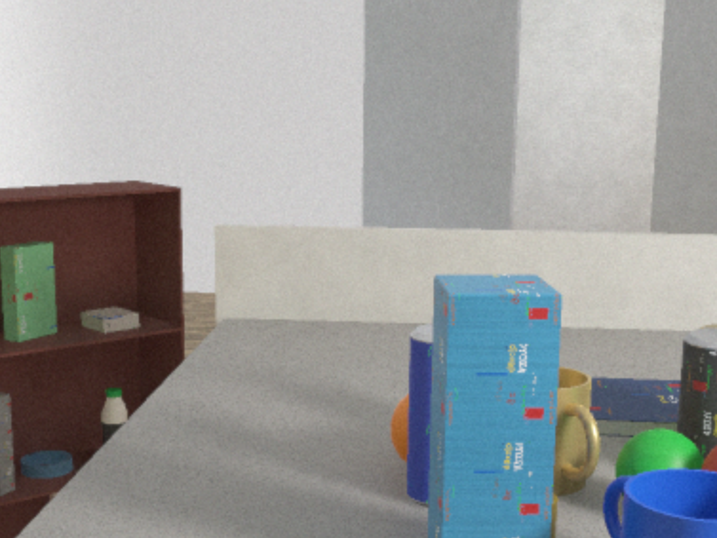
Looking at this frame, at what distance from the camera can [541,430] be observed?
2.295 ft

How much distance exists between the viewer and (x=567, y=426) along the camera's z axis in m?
0.877

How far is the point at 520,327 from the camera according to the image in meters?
0.688

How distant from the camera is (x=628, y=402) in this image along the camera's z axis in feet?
3.586

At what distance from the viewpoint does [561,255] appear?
1.480m

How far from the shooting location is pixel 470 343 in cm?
68.7
